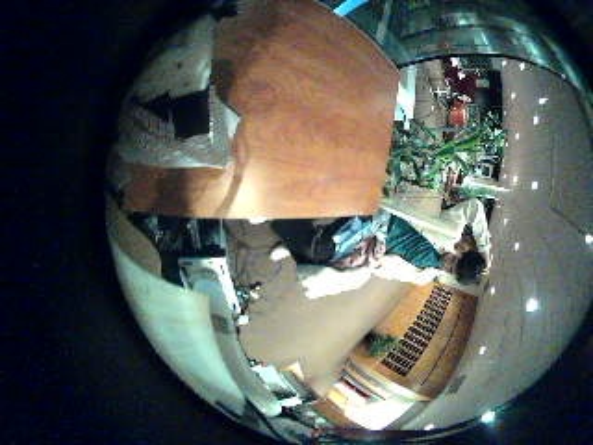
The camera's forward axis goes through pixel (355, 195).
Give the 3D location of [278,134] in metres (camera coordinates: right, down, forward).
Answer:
(-0.149, -0.119, 0.235)

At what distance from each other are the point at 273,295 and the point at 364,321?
264.3 cm

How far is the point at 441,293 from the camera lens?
13.101 feet

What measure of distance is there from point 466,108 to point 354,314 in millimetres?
5892

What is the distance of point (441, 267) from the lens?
705 mm

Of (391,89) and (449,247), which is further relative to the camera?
(449,247)

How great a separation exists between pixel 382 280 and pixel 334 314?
1.247 metres

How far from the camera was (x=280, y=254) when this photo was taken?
3.046 ft

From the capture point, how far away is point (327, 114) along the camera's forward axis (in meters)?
0.297

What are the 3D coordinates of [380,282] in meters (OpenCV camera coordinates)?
(0.513, 1.773, 2.540)

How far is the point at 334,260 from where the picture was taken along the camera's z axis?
0.593 m

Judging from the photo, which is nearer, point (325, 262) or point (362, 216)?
point (325, 262)

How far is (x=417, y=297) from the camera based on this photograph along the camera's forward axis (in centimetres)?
404.6

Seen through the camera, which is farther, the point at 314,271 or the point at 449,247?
the point at 449,247

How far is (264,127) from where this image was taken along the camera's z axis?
8.32 inches

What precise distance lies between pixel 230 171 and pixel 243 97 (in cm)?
13.5

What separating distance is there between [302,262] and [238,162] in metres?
0.552

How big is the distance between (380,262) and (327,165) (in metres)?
0.748

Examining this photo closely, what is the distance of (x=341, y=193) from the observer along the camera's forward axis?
380 millimetres

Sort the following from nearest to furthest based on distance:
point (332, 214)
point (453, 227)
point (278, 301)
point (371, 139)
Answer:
point (332, 214), point (371, 139), point (453, 227), point (278, 301)

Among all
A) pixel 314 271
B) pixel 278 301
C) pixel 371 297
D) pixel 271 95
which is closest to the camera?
pixel 271 95

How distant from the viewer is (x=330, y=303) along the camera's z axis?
1580 mm

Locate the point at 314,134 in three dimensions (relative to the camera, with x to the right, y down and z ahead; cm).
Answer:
(-9.3, -13.7, 28.7)
